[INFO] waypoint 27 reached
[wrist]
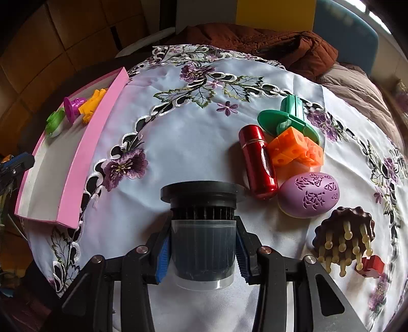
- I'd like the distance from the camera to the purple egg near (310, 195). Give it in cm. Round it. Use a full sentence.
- The scene depth at the purple egg near (310, 195) is 11 centimetres.
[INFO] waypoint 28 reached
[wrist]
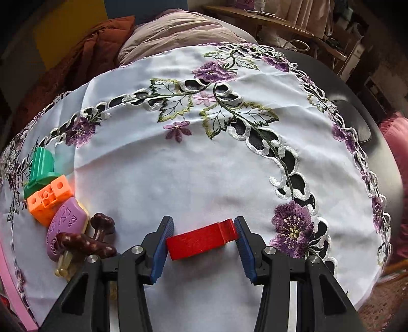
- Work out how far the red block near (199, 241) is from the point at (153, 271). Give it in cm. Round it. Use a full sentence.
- The 3D distance between the red block near (199, 241) and the point at (153, 271) comes to 4 centimetres.
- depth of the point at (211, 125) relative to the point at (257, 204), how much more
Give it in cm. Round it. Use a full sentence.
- Subtracting the depth of the point at (257, 204) from that of the point at (211, 125) gives 3 centimetres.
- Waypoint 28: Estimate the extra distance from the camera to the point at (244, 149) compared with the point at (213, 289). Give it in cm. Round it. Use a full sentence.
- How much farther the point at (244, 149) is than the point at (213, 289) from the camera: 5 centimetres.
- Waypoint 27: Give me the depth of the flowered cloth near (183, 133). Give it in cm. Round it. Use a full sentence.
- In camera coordinates, the flowered cloth near (183, 133) has a depth of 17 centimetres.
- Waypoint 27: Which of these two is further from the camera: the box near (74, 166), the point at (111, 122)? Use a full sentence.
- Seen from the camera, of the box near (74, 166) and the point at (111, 122) the further one is the point at (111, 122).
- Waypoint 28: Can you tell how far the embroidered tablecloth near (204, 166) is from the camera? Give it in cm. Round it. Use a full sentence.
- The scene depth at the embroidered tablecloth near (204, 166) is 14 centimetres.
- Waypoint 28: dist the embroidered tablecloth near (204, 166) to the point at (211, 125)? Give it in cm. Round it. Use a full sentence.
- The actual distance between the embroidered tablecloth near (204, 166) and the point at (211, 125) is close to 5 centimetres.
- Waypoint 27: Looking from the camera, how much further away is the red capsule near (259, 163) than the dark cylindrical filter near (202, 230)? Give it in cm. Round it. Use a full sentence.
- The extra depth of the red capsule near (259, 163) over the dark cylindrical filter near (202, 230) is 4 centimetres.
